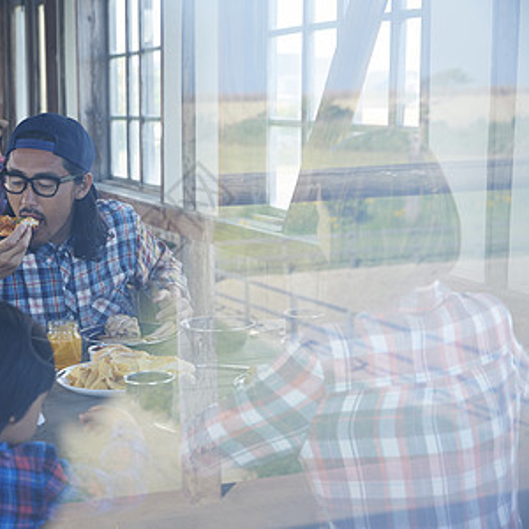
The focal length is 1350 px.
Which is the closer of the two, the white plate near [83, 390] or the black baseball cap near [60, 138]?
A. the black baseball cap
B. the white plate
B
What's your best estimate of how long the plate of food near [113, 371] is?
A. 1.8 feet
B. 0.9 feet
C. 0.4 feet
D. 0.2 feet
B
